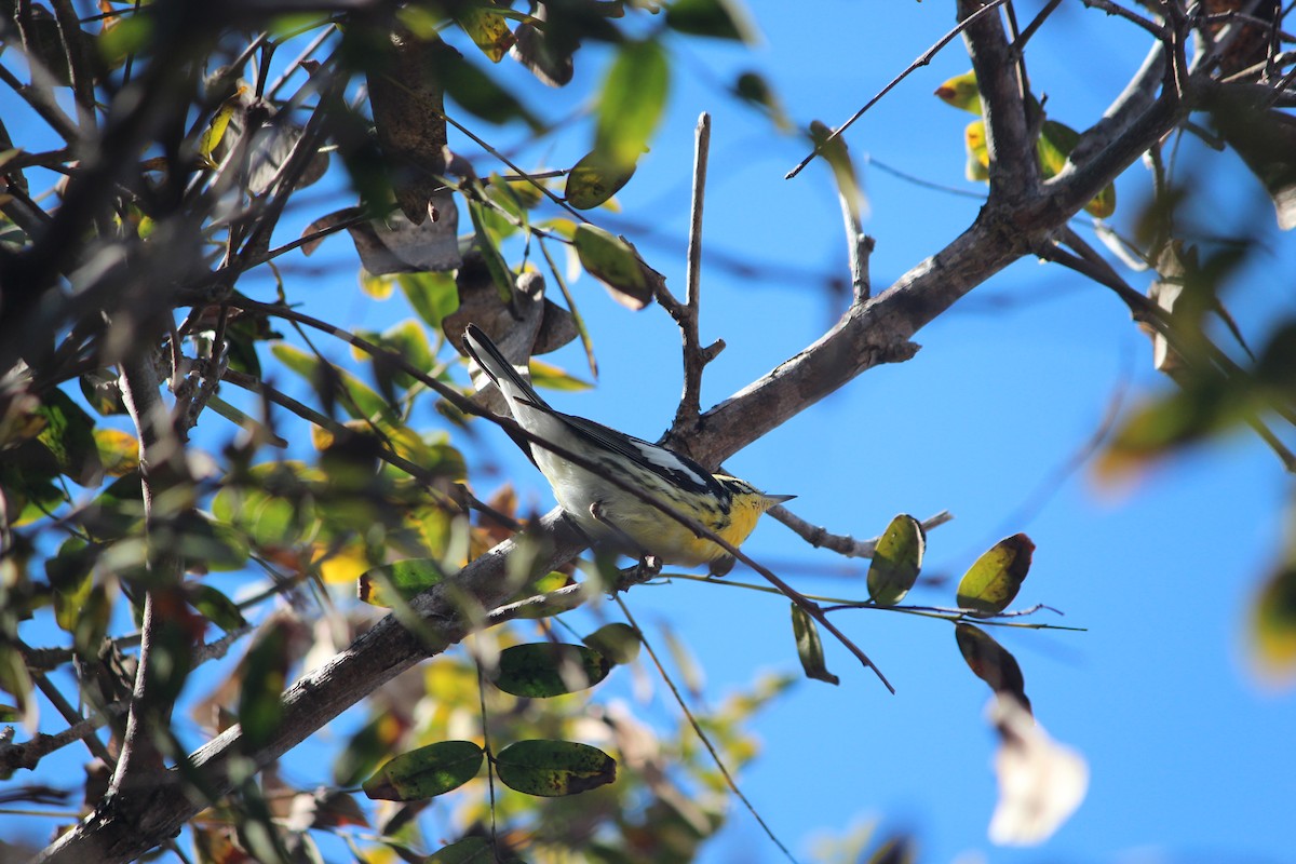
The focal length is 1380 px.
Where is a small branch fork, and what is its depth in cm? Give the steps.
Position in the image: (693, 293)
Edges: (678, 435), (704, 111)
Size in pixels = sqrt((704 - 678)**2 + (435 - 111)**2) = 325 px
Actual size ~ 10.4 cm
Depth = focal length * actual size / size in pixels = 1380 * 10.4 / 325 = 44.2 cm
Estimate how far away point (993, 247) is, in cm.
43.6
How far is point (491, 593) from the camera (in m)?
0.394
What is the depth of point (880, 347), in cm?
43.5
